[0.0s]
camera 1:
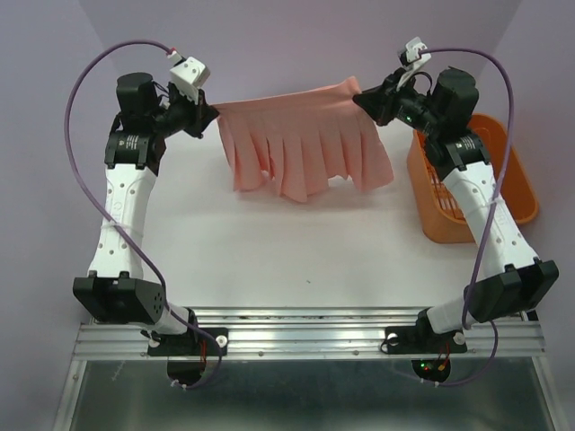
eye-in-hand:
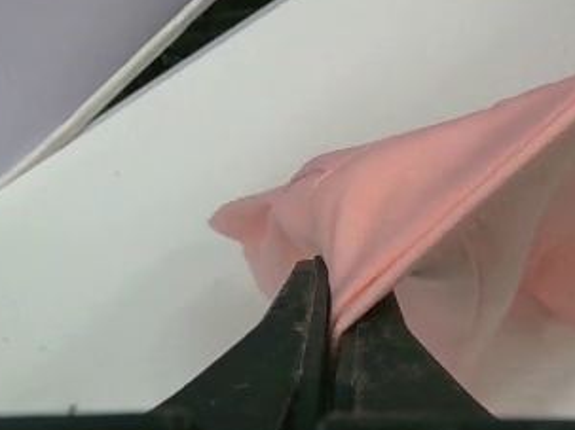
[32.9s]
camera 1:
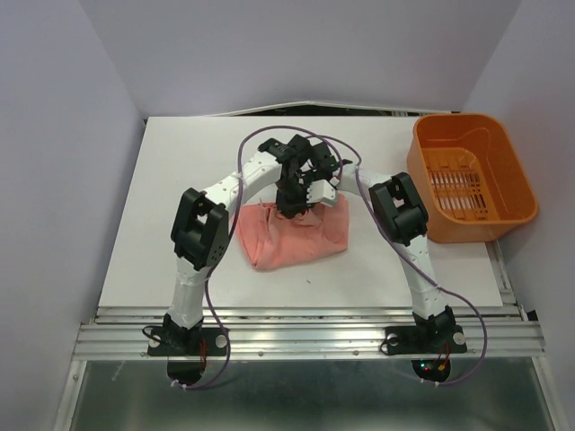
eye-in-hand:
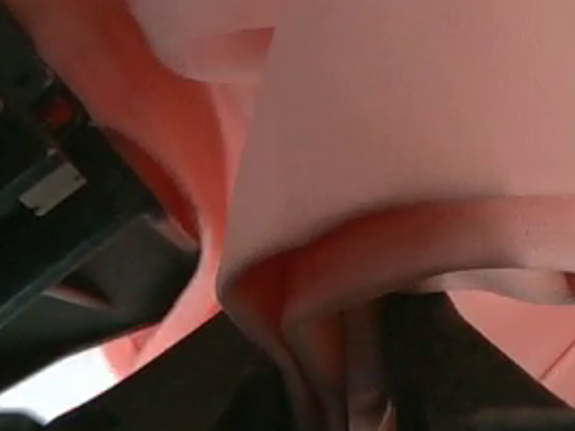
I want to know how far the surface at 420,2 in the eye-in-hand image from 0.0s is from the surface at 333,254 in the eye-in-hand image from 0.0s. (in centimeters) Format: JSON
{"answer_cm": 53.9}

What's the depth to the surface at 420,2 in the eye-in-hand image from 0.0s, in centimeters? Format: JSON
{"answer_cm": 63.1}

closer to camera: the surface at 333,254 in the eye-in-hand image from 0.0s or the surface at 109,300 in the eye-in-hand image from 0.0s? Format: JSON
{"answer": "surface at 333,254 in the eye-in-hand image from 0.0s"}

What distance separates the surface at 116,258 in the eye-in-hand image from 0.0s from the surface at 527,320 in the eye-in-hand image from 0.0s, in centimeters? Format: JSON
{"answer_cm": 31.1}

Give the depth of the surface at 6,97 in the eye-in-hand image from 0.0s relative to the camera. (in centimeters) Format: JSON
{"answer_cm": 62.8}

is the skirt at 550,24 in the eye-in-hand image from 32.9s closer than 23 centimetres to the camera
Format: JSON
{"answer": true}

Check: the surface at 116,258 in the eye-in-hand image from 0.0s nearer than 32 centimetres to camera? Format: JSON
{"answer": false}

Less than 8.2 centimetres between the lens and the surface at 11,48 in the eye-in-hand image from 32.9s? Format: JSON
{"answer": false}

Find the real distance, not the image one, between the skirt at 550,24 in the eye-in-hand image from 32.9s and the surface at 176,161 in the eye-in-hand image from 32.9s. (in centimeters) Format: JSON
{"answer_cm": 9.4}

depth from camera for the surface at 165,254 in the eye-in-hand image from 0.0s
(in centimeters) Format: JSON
{"answer_cm": 58.2}

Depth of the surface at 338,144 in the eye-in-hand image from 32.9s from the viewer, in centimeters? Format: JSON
{"answer_cm": 10.4}

